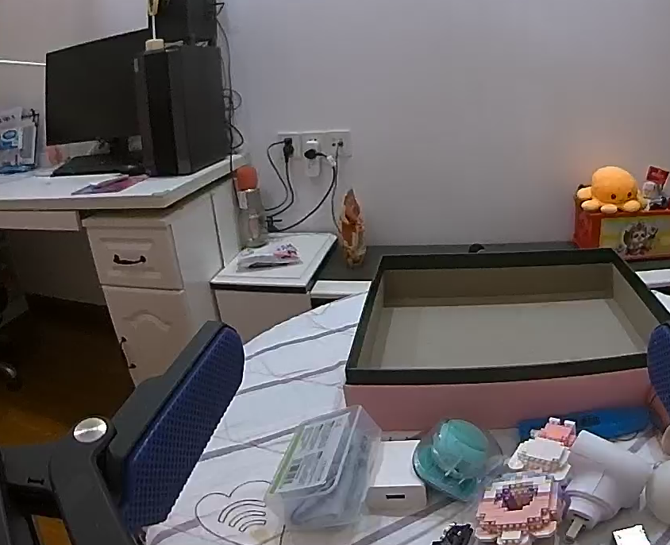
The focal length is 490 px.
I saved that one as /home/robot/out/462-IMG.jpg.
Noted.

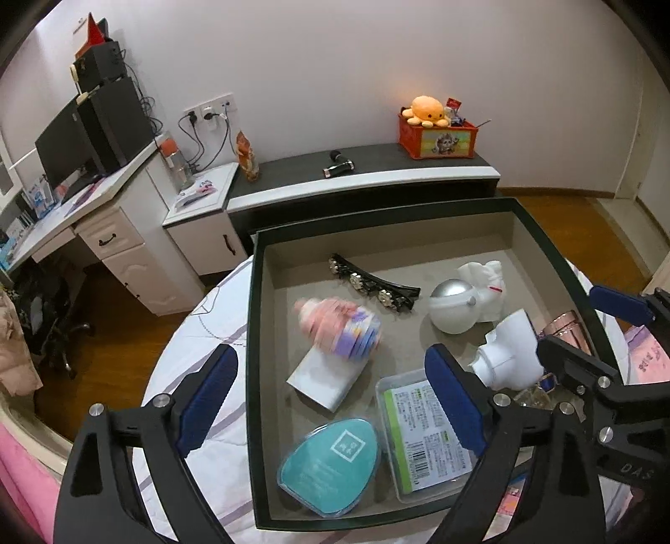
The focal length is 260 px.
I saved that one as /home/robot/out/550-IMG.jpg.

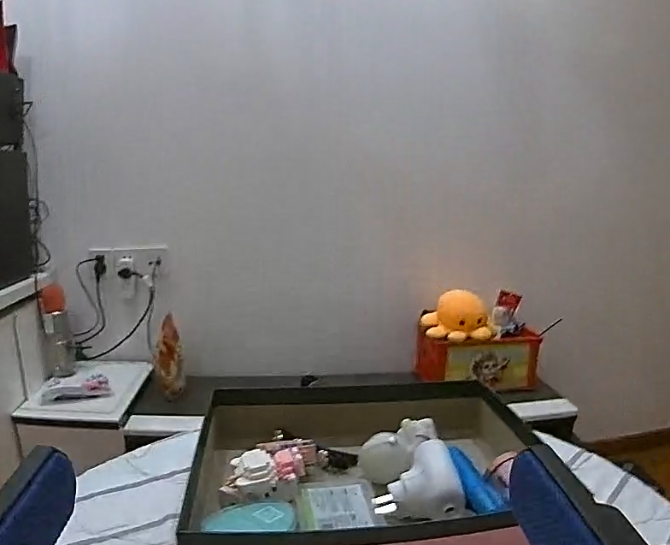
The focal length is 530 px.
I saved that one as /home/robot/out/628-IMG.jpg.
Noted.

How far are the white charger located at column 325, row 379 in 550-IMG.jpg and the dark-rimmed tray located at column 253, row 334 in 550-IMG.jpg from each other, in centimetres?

About 5.9 cm

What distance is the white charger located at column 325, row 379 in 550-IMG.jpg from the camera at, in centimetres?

About 16.8 cm

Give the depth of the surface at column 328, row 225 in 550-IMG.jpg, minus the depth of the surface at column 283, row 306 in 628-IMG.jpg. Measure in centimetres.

-128.6 cm

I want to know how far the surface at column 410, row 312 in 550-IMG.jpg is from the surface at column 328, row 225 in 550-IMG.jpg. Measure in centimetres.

About 10.6 cm

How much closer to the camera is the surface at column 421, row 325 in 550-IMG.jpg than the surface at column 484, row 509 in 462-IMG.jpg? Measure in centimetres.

6.2 cm

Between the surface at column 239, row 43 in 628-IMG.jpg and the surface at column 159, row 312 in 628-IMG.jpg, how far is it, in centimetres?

About 81.3 cm

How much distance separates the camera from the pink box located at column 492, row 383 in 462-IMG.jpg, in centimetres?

About 34.4 cm

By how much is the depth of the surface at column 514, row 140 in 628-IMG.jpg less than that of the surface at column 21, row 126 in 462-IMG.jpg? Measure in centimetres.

28.2 cm

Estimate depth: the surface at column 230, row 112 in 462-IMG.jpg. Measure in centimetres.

About 158.4 cm

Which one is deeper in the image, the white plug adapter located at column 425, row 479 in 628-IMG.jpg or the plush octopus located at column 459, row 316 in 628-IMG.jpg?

The plush octopus

